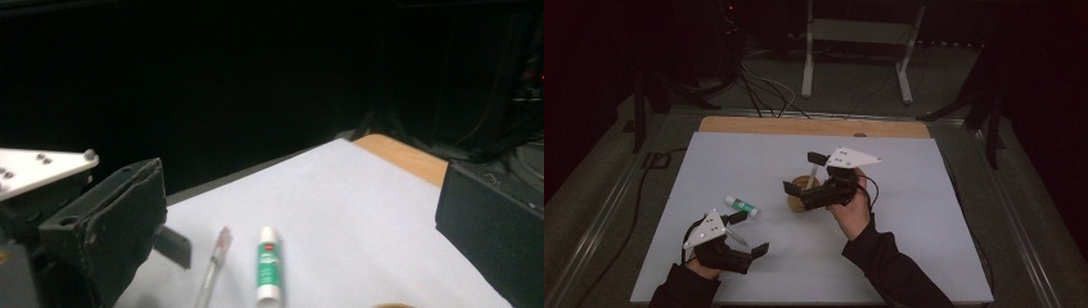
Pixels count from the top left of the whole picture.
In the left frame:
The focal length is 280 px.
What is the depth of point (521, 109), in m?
1.414
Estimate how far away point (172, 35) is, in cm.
93.8
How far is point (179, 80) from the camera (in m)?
0.995
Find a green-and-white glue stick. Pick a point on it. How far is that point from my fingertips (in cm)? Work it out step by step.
Where the fingertips would meet: at (293, 170), depth ≈ 11.2 cm
Green-and-white glue stick: at (270, 263), depth ≈ 30.6 cm
Ahead = object depth - fingertip depth = 30.6 - 11.2 = 19.4 cm
Right of the fingertips ≈ -1.0 cm
Down from the fingertips ≈ 11.4 cm
Total distance = √(ahead² + right² + down²) = √(19.4² + (-1.0)² + 11.4²) = 22.5 cm
